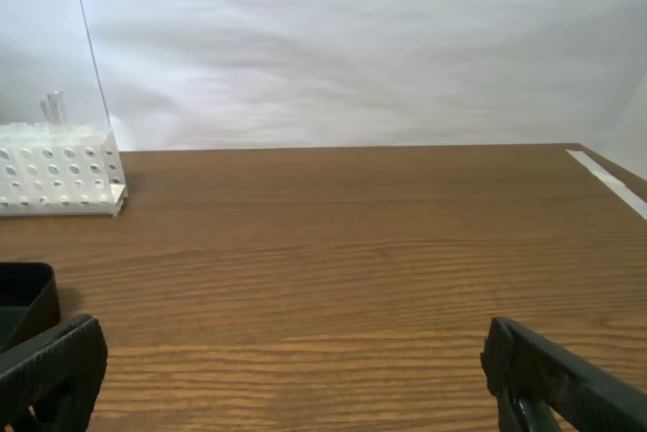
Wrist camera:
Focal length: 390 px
Whether the black tray at (2, 294) is to the gripper's right.
=> no
How much further along its pointing direction must the tool tip go to reach the level of the black tray at (2, 294)? (in centimetres) No need to be exact.
=> 18 cm
